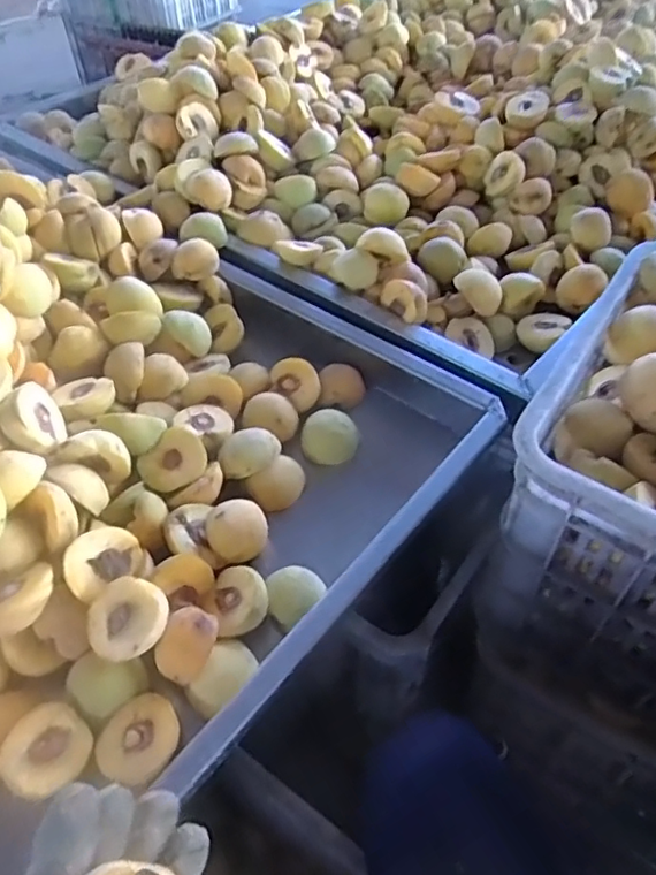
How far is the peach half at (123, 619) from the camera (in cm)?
51.7
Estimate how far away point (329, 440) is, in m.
0.671
